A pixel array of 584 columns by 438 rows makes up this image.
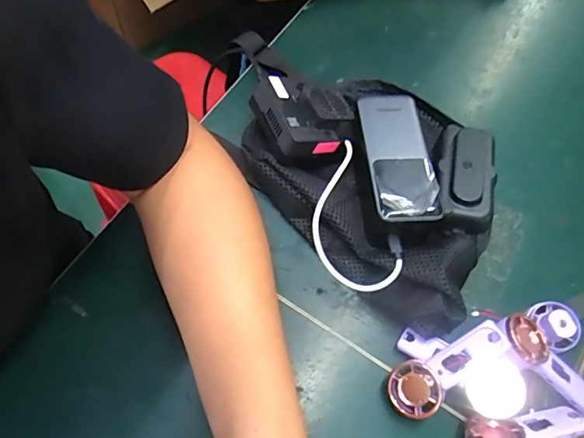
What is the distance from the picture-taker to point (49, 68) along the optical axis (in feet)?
0.757

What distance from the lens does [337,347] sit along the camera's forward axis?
14.82 inches

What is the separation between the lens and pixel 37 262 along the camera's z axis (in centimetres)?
32.8

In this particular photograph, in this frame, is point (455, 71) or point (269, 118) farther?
point (455, 71)

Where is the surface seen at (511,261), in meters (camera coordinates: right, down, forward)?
(0.198, 0.038, 0.415)

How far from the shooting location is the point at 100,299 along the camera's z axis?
0.380 m

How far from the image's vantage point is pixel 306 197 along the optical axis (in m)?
0.396

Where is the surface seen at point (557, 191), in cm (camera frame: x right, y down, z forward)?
(25.3, -2.6, 44.0)

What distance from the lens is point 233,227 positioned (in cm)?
30.5

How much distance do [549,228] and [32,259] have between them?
0.432 metres

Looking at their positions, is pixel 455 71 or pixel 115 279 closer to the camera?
pixel 115 279

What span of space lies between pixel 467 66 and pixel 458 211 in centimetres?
19.9

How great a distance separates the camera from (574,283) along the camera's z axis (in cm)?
40.8

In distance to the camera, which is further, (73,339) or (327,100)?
(327,100)

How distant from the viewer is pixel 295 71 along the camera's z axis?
46.8cm

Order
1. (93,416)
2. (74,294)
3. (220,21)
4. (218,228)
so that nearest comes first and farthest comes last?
(218,228) < (93,416) < (74,294) < (220,21)

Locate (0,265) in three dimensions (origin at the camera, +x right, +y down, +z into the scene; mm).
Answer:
(-176, 28, 278)

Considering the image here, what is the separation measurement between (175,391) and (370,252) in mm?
191

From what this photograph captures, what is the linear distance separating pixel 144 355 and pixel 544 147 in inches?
16.49

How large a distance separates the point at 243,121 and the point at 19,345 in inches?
11.29

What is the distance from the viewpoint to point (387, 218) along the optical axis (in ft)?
1.177

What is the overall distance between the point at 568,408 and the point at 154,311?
33.4 cm

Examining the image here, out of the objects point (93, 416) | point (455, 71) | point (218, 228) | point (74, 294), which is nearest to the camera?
point (218, 228)
